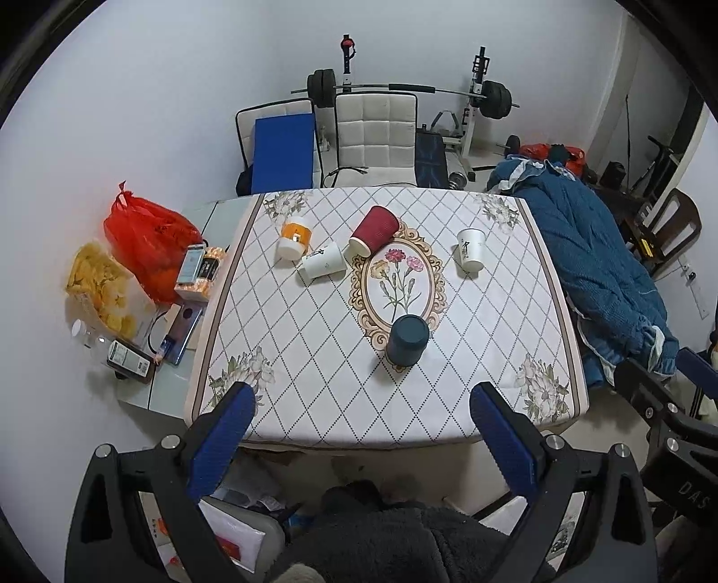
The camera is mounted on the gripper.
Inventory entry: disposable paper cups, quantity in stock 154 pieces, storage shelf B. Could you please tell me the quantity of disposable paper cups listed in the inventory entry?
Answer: The inventory entry lists 154 pieces.
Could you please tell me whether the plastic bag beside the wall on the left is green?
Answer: The plastic bag beside the wall on the left is actually red.
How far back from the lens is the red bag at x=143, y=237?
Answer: 503 millimeters
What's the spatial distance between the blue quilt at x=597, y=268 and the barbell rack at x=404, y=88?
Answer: 1705 millimeters
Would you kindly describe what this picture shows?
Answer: The picture shows a room seen from above, with several cups on a patterned tablecloth, chairs and exercise equipment behind the table, and black robotic grippers in the foreground.
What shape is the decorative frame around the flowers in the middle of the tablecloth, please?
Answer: The decorative frame is oval.
